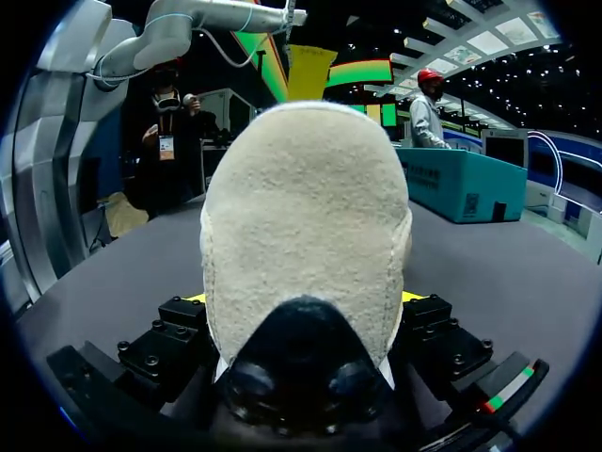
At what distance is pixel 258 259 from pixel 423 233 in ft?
0.97

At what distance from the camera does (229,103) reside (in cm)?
438.0

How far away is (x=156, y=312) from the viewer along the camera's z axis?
115 mm

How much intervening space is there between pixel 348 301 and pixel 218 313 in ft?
0.14

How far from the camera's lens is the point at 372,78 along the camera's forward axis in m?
6.03

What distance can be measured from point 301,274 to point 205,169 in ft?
7.44

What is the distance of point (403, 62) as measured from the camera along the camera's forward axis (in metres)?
5.17

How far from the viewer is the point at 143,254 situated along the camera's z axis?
7.83 inches

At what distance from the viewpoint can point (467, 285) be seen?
141mm

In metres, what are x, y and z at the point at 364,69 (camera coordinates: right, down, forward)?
(2.287, -5.669, 5.906)

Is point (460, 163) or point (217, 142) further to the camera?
point (217, 142)

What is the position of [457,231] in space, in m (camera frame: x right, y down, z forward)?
(0.264, 0.026, 0.271)

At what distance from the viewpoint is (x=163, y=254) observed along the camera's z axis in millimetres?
205

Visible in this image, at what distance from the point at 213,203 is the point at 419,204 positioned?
1.614 feet

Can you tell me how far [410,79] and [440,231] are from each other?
913.9 cm

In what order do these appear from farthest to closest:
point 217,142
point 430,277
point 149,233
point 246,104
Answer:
point 246,104
point 217,142
point 149,233
point 430,277

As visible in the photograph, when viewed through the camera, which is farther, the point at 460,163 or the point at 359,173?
the point at 460,163

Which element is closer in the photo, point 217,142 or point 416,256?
point 416,256

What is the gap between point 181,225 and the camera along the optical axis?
1.006ft

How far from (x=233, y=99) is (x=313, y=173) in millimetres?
5796

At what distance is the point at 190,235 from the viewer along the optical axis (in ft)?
0.88

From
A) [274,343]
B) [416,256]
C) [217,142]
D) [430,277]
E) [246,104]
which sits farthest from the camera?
[246,104]

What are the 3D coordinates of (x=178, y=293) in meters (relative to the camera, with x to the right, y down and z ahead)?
(-0.113, 0.069, 0.143)
